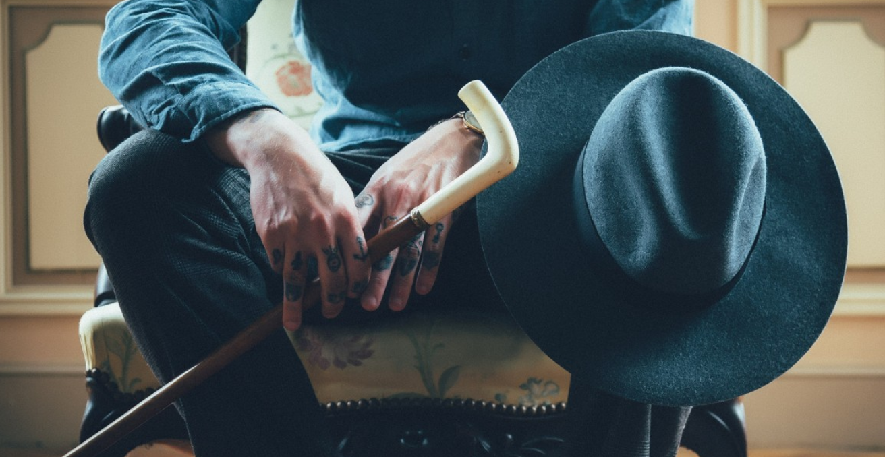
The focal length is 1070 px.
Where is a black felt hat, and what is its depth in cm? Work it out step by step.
Location: (666, 219)
Edge pixels: (559, 52), (766, 381)
Size in pixels = √((766 - 559)² + (381 - 52)²) = 389 px
Real size ≈ 37.0 cm
Distance from the camera = focal length · real size / size in pixels = 1070 · 37.0 / 389 = 101.8 cm
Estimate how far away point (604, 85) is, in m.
1.093
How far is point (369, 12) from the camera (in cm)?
141.7
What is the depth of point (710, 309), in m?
1.026
